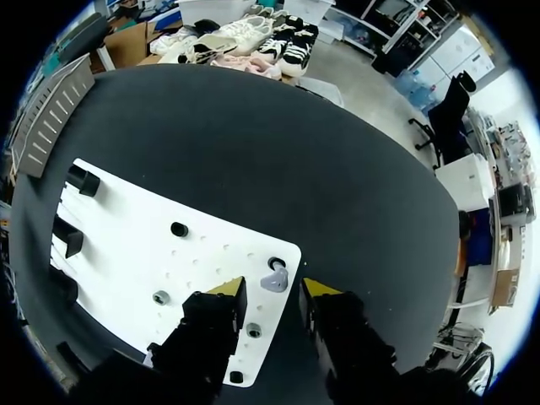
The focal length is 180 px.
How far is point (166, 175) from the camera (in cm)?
14.1
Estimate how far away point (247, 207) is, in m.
0.151
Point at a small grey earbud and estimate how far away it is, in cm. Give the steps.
Pixel: (275, 279)
Edges: (269, 274), (286, 287)
Apparent size = sqrt((286 - 269)^2 + (287 - 274)^2) = 21 px
Physical size: about 1.3 cm
Distance = focal length * physical size / apparent size = 180 * 1.3 / 21 = 11.1 cm
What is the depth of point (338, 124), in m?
0.190
